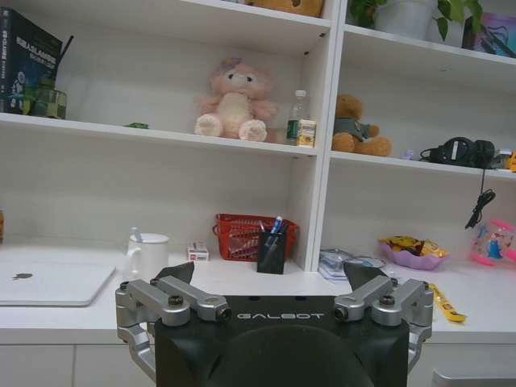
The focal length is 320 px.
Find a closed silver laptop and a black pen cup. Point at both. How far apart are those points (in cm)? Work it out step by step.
Closed silver laptop: at (48, 282), depth ≈ 61.0 cm
Black pen cup: at (270, 252), depth ≈ 84.4 cm
Difference across the image ≈ 44.3 cm
Depth difference = 84.4 - 61.0 = 23.4 cm
Total distance = sqrt(difference across the image^2 + depth difference^2) = sqrt(44.3^2 + 23.4^2) = 50.1 cm
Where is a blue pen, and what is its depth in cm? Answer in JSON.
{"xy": [276, 225], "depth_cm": 89.2}
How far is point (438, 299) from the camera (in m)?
0.740
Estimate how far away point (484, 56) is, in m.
0.939
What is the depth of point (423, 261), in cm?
101.5
